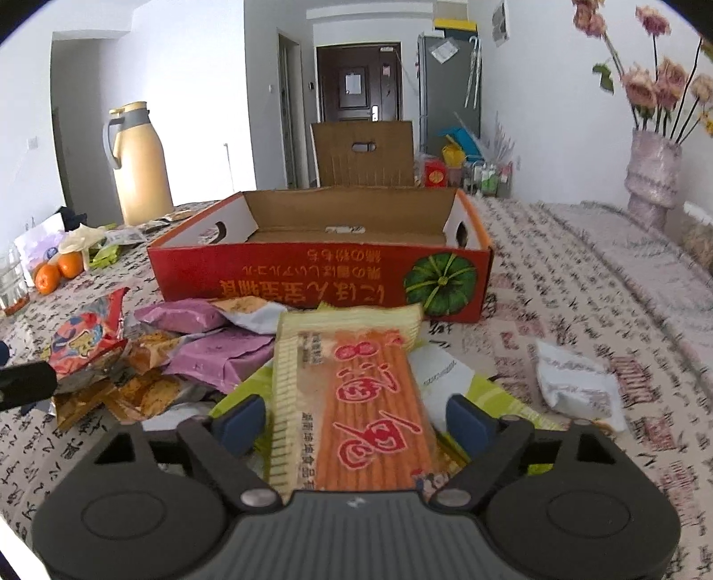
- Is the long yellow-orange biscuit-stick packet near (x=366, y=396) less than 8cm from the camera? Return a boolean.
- False
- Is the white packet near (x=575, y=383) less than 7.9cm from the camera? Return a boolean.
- False
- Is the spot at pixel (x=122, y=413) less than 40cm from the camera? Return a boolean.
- True
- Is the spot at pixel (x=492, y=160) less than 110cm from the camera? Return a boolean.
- False
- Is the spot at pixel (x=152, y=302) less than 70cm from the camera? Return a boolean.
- True
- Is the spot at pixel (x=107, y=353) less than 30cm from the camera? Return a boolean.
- True
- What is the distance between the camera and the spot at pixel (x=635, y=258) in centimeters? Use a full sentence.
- The image puts the spot at pixel (x=635, y=258) at a depth of 39.3cm.
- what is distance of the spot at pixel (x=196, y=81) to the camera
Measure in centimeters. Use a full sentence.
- The distance from the camera to the spot at pixel (x=196, y=81) comes out to 207.7cm.
